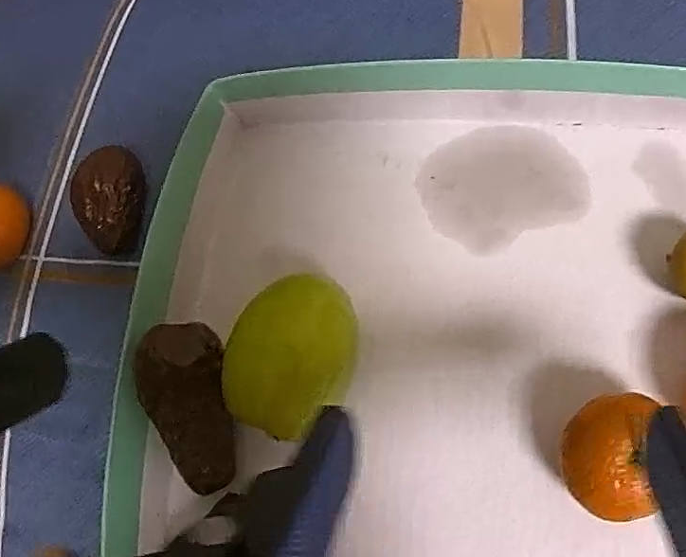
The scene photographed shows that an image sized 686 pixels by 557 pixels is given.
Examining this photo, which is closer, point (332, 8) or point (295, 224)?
point (295, 224)

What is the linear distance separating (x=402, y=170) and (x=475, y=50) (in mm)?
60

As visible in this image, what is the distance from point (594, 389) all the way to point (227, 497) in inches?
4.66

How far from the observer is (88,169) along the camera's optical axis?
0.223 metres

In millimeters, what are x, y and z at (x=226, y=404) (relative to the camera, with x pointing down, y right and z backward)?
(36, -35, -166)

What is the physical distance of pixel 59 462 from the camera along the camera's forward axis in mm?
211

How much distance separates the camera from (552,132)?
0.635 ft

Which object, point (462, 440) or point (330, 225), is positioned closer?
point (462, 440)

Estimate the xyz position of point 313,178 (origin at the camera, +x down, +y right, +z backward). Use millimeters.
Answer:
(-37, -12, -215)

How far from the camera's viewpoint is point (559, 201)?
184 millimetres

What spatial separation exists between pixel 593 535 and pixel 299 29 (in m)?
0.231

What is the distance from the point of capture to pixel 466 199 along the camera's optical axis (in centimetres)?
19.4

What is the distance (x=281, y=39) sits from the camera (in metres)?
0.246

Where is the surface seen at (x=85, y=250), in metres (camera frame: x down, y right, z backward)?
(-0.011, -0.117, -0.242)

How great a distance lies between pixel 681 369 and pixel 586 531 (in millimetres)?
58

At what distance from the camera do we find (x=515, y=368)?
170mm

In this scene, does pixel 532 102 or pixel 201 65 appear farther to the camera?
pixel 201 65

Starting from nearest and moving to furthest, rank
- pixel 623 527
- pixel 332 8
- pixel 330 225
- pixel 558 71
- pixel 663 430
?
1. pixel 663 430
2. pixel 623 527
3. pixel 558 71
4. pixel 330 225
5. pixel 332 8

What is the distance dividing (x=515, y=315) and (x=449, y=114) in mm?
79

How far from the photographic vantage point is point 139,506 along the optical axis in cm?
17.9

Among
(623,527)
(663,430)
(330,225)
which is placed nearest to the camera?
(663,430)

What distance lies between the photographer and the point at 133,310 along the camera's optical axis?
0.186m

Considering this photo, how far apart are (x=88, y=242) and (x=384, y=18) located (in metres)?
0.161
